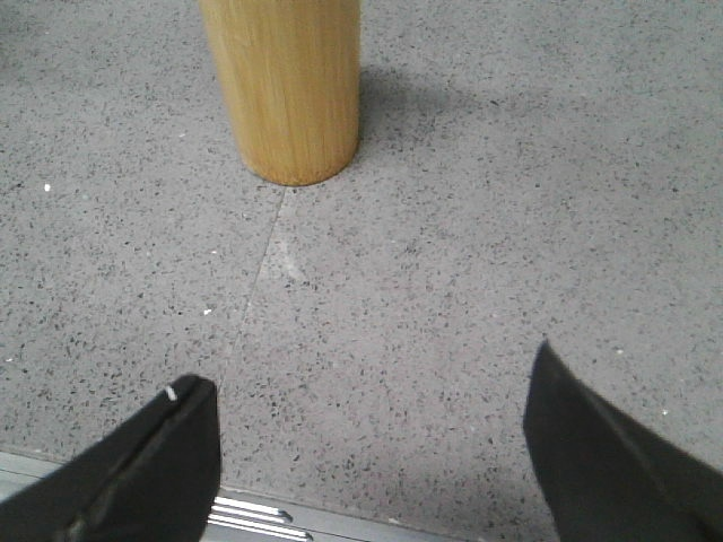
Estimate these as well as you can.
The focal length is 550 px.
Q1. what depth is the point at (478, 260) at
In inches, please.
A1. 12.7 inches

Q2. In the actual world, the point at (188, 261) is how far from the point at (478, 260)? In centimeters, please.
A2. 16.8 centimeters

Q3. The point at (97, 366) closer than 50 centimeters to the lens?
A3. yep

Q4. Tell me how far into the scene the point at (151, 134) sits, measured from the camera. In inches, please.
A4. 14.7 inches

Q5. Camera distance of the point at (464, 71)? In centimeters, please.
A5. 40.3 centimeters

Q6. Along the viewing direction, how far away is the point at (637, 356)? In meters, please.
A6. 0.291 meters

